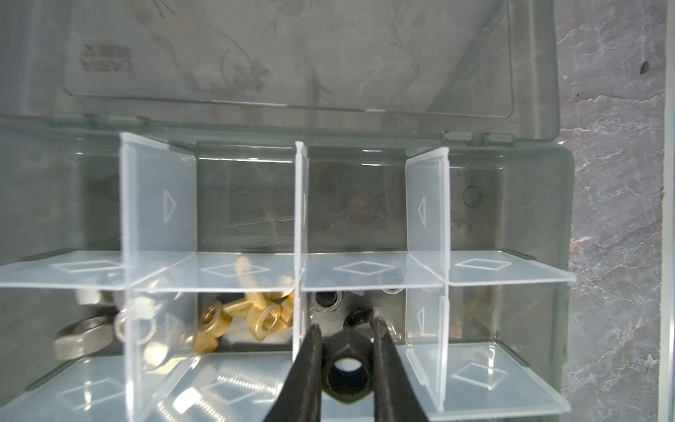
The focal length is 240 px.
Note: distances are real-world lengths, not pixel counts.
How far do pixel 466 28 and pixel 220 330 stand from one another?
0.25 metres

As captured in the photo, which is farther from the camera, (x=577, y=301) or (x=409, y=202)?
(x=577, y=301)

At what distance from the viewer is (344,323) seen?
168mm

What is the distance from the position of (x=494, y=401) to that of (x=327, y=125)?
18.3 centimetres

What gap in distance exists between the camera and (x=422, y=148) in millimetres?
133

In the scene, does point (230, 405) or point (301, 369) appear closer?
point (301, 369)

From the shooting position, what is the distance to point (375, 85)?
0.545 feet

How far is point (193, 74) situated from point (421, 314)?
20.5cm

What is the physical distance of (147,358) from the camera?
117mm

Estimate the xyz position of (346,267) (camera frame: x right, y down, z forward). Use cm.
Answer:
(0.3, 3.4, 13.9)

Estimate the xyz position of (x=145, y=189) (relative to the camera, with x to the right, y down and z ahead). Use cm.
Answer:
(-9.4, -0.7, 11.4)

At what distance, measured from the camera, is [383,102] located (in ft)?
0.55

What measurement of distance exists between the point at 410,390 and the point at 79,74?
238 mm

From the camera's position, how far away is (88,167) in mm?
152

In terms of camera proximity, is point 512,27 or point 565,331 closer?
point 565,331

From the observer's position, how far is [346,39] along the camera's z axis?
163 mm

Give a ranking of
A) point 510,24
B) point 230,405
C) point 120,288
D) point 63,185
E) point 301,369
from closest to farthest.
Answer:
point 301,369, point 120,288, point 230,405, point 63,185, point 510,24

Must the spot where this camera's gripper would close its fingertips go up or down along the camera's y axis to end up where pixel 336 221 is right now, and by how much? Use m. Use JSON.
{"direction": "up", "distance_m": 0.040}

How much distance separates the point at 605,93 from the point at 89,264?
365 mm

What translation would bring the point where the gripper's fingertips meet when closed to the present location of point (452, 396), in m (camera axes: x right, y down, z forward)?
(0.057, 0.049, 0.039)

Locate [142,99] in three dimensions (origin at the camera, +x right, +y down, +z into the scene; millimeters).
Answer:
(-129, -64, 154)

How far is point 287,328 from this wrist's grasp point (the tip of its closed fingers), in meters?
0.09

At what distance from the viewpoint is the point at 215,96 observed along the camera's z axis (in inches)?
6.19

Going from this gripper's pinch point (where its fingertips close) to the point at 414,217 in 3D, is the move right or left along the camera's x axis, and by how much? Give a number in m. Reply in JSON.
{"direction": "right", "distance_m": 0.042}

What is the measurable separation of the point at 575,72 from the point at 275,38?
22.4 centimetres

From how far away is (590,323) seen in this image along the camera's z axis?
19.2cm

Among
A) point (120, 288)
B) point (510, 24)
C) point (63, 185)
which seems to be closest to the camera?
point (120, 288)
